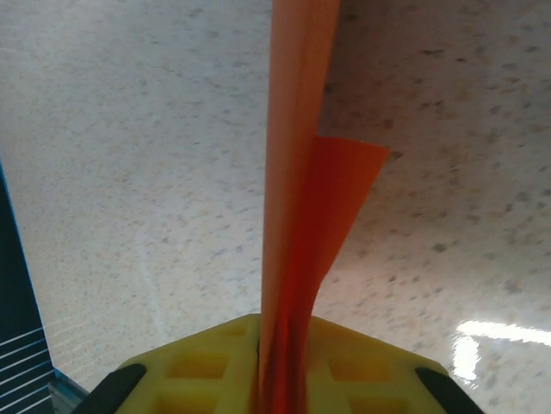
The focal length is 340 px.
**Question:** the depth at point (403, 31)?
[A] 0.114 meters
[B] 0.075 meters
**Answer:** [A] 0.114 meters

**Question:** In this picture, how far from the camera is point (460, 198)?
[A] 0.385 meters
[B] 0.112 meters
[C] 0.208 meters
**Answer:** [B] 0.112 meters

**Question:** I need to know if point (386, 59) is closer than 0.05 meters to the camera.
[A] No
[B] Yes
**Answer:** [A] No

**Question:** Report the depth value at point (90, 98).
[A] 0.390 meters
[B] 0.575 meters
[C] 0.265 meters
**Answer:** [C] 0.265 meters

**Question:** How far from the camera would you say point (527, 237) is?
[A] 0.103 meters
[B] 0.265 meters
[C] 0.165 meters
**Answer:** [A] 0.103 meters

